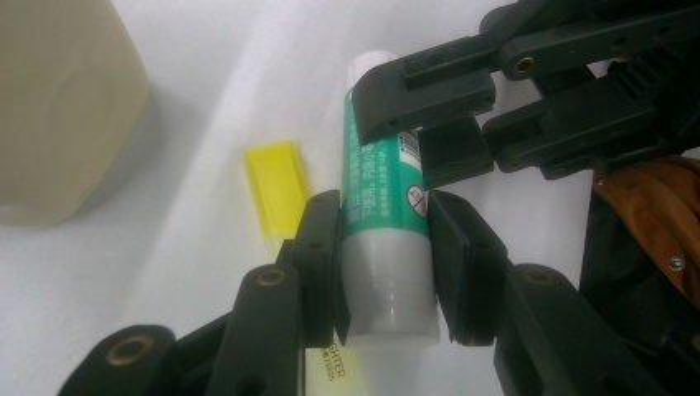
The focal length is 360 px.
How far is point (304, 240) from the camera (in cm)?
8.0
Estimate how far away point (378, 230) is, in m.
0.09
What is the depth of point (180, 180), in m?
0.15
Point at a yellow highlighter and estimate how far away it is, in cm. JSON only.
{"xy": [273, 164], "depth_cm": 15.2}
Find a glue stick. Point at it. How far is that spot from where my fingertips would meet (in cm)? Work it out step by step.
Where the fingertips would meet: at (380, 222), depth ≈ 11.4 cm
Glue stick: at (385, 248), depth ≈ 8.5 cm
Forward = object depth − fingertip depth = 8.5 − 11.4 = -2.9 cm
Right of the fingertips ≈ -0.1 cm
Down from the fingertips ≈ 0.4 cm
Total distance = √(forward² + right² + down²) = √((-2.9)² + (-0.1)² + 0.4²) = 2.9 cm
